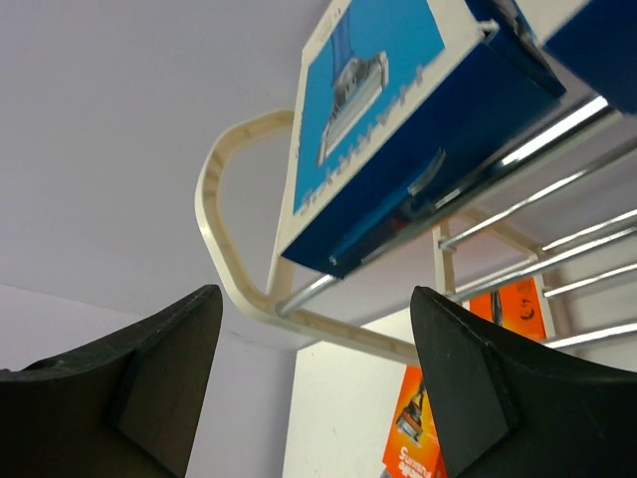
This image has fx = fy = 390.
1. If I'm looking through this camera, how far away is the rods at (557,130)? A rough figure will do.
11 centimetres.
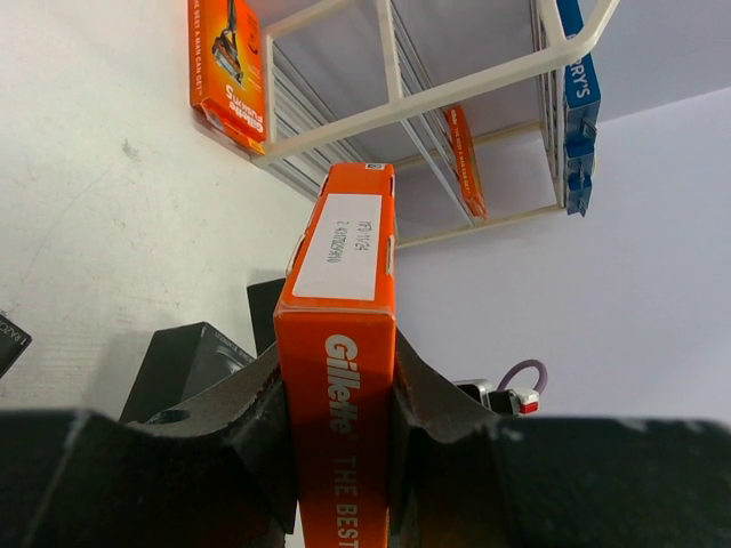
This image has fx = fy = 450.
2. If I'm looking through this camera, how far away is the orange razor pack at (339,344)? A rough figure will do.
9 centimetres.
